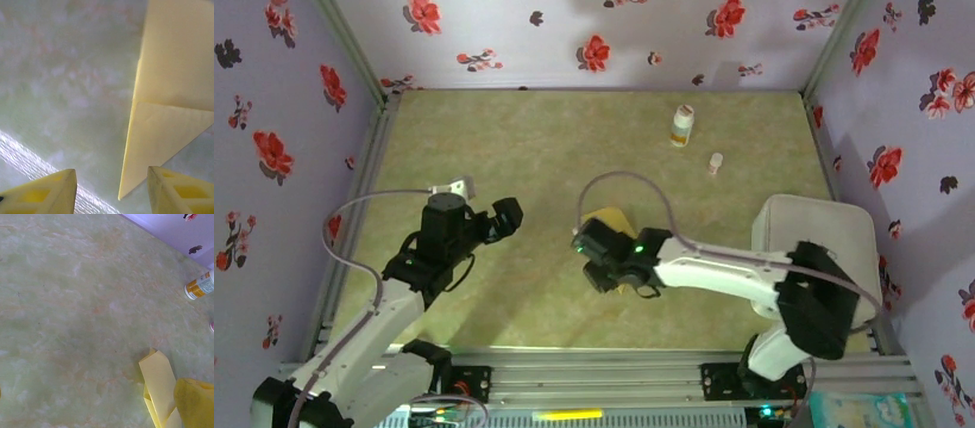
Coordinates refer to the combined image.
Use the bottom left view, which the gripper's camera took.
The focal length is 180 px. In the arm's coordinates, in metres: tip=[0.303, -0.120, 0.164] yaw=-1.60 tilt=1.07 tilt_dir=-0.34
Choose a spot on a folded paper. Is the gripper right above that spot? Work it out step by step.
Folded paper: at (159, 376)
Spot straight below the gripper: (27, 394)
Error right in the image ~ 0.226 m
Error up in the image ~ 0.040 m
Image right, in the arm's axes = (cos(yaw), sin(yaw)) = (cos(-1.60), sin(-1.60)) = (-0.029, -1.000)
Image up, in the arm's axes = (-sin(yaw), cos(yaw)) = (1.000, -0.029)
Move = error right * image right + error up * image up = 0.226 * (-0.029, -1.000) + 0.040 * (1.000, -0.029) = (0.033, -0.227) m
Target = tip + move = (0.303, -0.120) + (0.033, -0.227) = (0.336, -0.347) m
Distance to move = sqrt(0.033**2 + (-0.227)**2) = 0.229 m
Lined up (within 0.02 m)? 0.229 >= 0.02, so no
